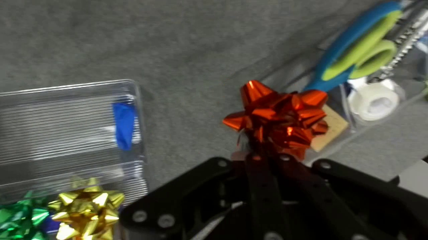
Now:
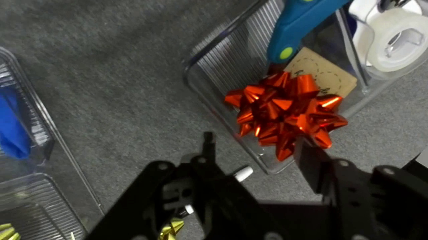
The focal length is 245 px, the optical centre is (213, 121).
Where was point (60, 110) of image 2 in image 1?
[151, 121]
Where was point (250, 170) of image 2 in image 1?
hidden
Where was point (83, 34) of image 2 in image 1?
[180, 77]
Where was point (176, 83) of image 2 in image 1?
[227, 112]
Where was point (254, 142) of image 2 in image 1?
hidden
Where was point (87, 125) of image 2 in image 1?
[164, 132]
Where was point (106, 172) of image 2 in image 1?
[166, 166]
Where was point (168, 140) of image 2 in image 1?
[212, 149]
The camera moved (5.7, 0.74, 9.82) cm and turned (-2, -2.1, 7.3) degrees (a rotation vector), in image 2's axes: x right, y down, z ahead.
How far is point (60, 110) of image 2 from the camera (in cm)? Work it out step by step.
Same point in image 1: (151, 121)
Lens distortion: small
Without the rotation = (151, 121) rotated by (2, 2.1, -7.3) degrees = (160, 120)
Parallax in x = 160 - 60 = 100 px
Pixels from centre = 160 - 213 = -53 px
Depth = (focal length * move right - pixels from centre * move ahead) / parallax = (245 * 5.7 - (-53) * 9.82) / 100 = (1396.5 - (-520.46)) / 100 = 1916.96 / 100 = 19.2 cm
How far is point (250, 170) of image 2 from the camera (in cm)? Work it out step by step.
Same point in image 1: hidden, so can't triangulate
Depth: about 28.3 cm
